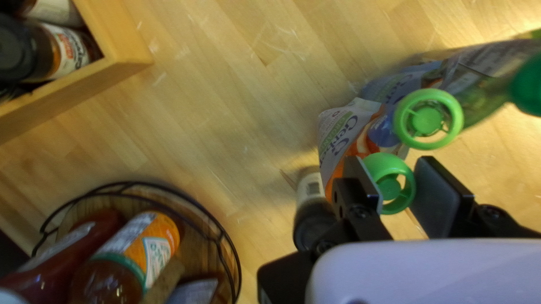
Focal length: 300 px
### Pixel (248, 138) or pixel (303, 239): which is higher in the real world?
pixel (303, 239)

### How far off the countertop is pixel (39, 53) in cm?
11.4 centimeters

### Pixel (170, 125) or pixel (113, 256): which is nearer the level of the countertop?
pixel (170, 125)

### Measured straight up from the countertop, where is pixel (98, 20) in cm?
6.1 centimeters

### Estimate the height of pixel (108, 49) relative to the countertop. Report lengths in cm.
6.6 centimeters

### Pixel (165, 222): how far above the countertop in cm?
5.2 centimeters

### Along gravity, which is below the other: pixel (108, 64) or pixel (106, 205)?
pixel (106, 205)

